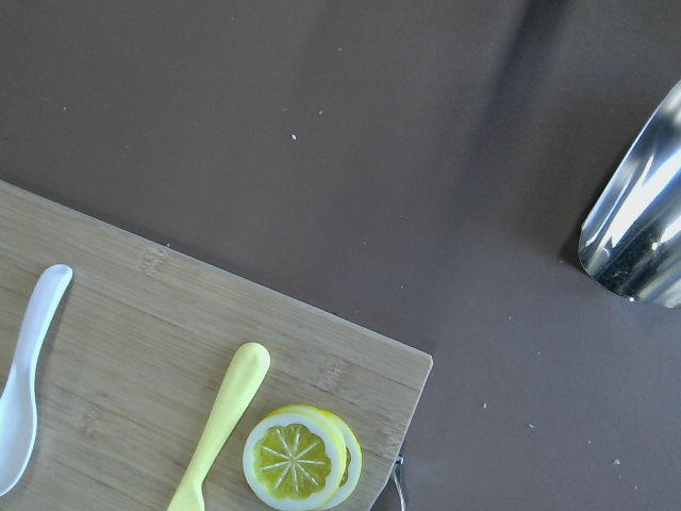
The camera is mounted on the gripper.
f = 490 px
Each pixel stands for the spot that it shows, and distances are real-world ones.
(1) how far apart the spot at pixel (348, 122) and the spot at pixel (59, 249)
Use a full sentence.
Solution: The estimated distance from the spot at pixel (59, 249) to the spot at pixel (348, 122) is 20.6 cm.
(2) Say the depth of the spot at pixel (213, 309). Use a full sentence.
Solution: The range from the camera to the spot at pixel (213, 309) is 30.6 cm.
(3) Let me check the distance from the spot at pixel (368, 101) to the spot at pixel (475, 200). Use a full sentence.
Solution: Between the spot at pixel (368, 101) and the spot at pixel (475, 200), the distance is 9.2 cm.
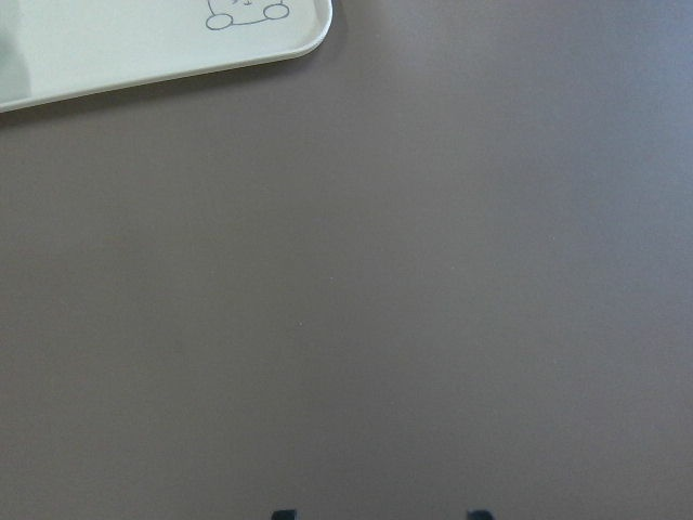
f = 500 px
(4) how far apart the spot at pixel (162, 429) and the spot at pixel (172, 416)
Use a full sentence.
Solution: The estimated distance from the spot at pixel (172, 416) to the spot at pixel (162, 429) is 0.7 cm.
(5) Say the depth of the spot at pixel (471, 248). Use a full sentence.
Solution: The range from the camera to the spot at pixel (471, 248) is 25.2 cm.
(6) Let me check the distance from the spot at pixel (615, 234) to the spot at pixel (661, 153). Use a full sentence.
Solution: Between the spot at pixel (615, 234) and the spot at pixel (661, 153), the distance is 5.4 cm.
